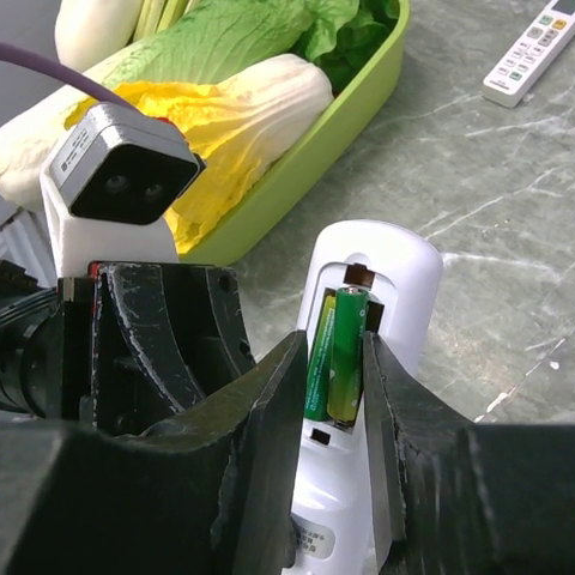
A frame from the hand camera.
Is it untrue that the remote at column 558, row 23 is not left of the green battery at column 345, row 388?
Answer: no
Split the photo with one vertical cut so the green battery at column 345, row 388 and the remote at column 558, row 23 land in different parts: is the green battery at column 345, row 388 in the right or left part?
Answer: left
If someone wrongly assumed the green battery at column 345, row 388 and the remote at column 558, row 23 were equally far from the camera, would they overestimate or underestimate how big the remote at column 558, row 23 is compared with the green battery at column 345, row 388?
Answer: underestimate
